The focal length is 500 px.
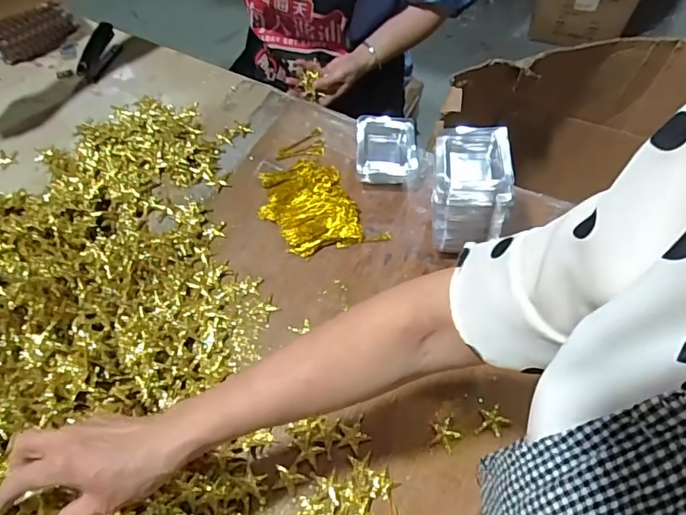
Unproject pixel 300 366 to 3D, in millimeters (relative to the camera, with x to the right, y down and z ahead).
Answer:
(-31, 80, 364)

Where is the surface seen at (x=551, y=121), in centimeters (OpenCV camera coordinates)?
(50.1, -32.7, 119.2)

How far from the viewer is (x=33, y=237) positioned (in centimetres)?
59.8

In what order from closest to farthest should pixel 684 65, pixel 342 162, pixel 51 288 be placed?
pixel 51 288
pixel 342 162
pixel 684 65

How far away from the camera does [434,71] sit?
7.322 feet

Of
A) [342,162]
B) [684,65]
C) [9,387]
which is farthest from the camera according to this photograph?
[684,65]

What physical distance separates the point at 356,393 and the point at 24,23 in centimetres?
85.5

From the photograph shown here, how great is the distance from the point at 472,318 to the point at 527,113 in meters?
1.02

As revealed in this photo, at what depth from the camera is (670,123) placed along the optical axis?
20.9 cm

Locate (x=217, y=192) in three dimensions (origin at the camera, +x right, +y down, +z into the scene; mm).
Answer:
(-178, -92, 703)

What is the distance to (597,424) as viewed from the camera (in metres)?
0.20

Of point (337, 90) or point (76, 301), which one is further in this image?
point (337, 90)

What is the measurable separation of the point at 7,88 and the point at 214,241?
0.50 meters

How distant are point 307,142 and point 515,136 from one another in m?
0.69

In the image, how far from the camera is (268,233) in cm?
66.8

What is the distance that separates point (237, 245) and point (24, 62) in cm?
54.9

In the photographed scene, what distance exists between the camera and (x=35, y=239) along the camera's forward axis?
23.52 inches

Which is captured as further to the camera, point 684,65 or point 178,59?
point 684,65

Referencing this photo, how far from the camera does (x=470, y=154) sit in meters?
0.58

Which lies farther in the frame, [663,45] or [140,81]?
[663,45]

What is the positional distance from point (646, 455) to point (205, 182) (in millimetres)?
635

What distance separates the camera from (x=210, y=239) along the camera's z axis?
658mm

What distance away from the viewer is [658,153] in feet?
0.69
